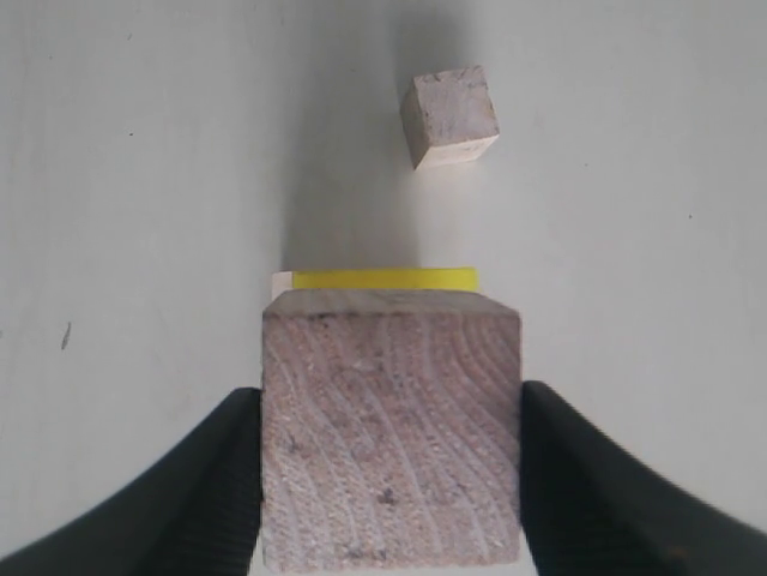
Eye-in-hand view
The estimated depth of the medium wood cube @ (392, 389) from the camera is 4.0 in.
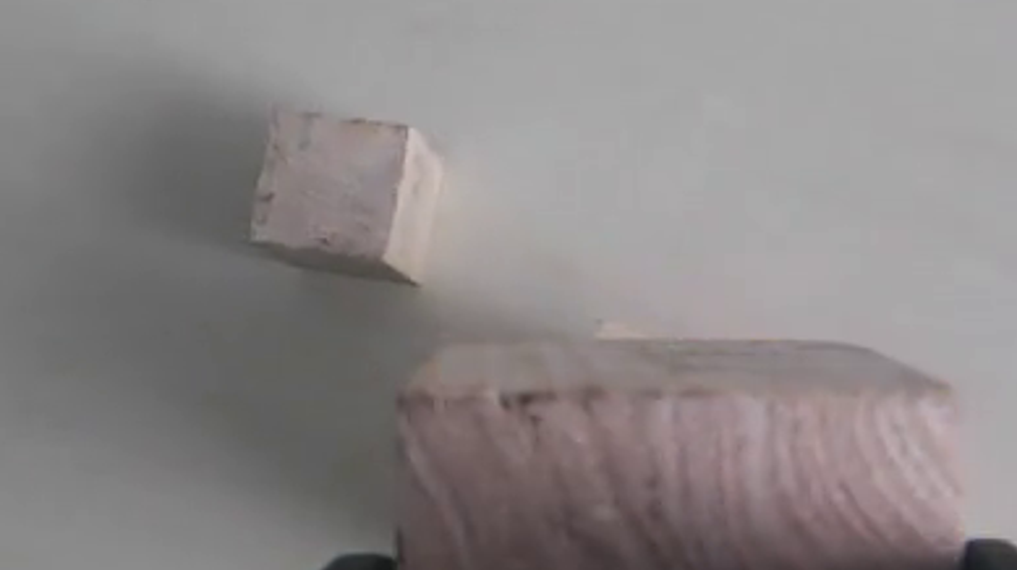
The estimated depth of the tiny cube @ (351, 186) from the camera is 13.9 in.
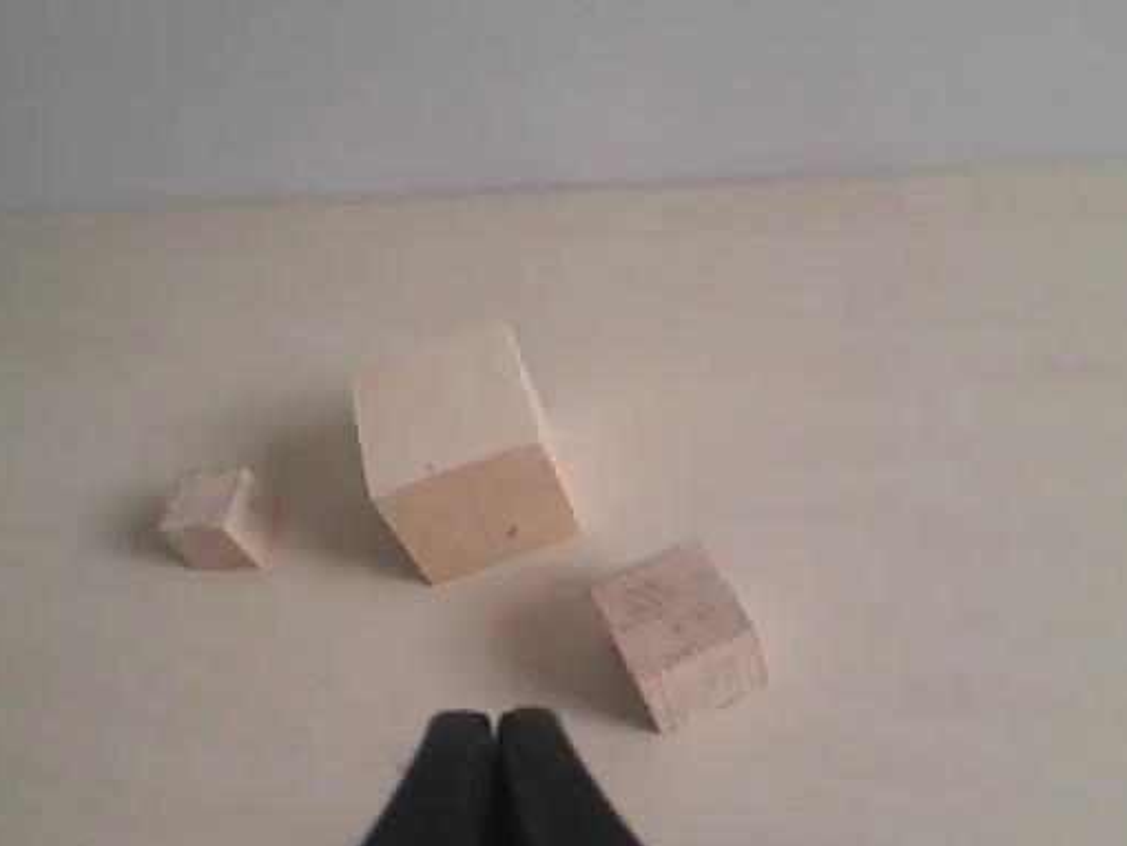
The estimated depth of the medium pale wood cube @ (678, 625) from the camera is 16.7 in.
